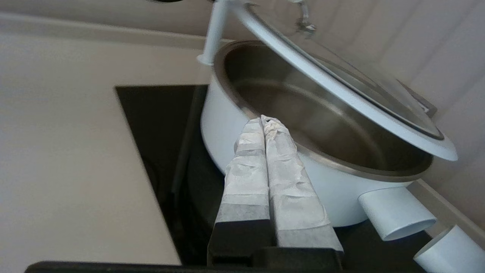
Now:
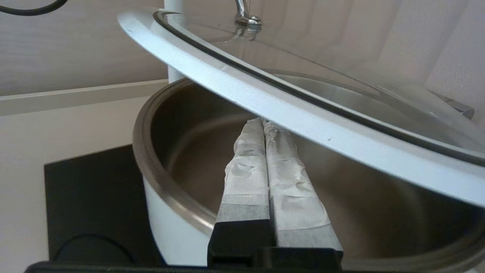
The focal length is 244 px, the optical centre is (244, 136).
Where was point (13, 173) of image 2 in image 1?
[98, 88]
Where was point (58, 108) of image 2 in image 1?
[114, 43]
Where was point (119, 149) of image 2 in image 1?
[173, 88]
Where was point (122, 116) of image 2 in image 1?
[169, 62]
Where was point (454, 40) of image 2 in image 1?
[437, 57]
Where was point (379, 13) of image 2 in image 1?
[391, 23]
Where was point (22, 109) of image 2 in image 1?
[86, 38]
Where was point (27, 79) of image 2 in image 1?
[90, 12]
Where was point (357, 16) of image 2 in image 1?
[374, 21]
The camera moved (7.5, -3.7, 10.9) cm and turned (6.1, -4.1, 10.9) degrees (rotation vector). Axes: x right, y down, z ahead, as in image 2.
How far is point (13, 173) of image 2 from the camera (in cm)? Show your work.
Match in image 1: (98, 88)
Lens distortion: small
With the camera's turn undone = (98, 88) rotated by (-6.1, 4.1, -10.9) degrees = (118, 141)
Parallax in x = 118 - 13 = 105 px
Pixels from centre = 118 - 244 = -126 px
Depth = (focal length * move right - pixels from centre * move ahead) / parallax = (244 * 7.5 - (-126) * 10.9) / 105 = (1830 - (-1373.4)) / 105 = 3203.4 / 105 = 30.5 cm
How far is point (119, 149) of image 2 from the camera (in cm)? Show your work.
Match in image 1: (173, 88)
Lens distortion: small
With the camera's turn undone = (173, 88) rotated by (-6.1, 4.1, -10.9) degrees = (187, 127)
Parallax in x = 187 - 119 = 68 px
Pixels from centre = 187 - 244 = -57 px
Depth = (focal length * move right - pixels from centre * move ahead) / parallax = (244 * 7.5 - (-57) * 10.9) / 68 = (1830 - (-621.3)) / 68 = 2451.3 / 68 = 36.0 cm
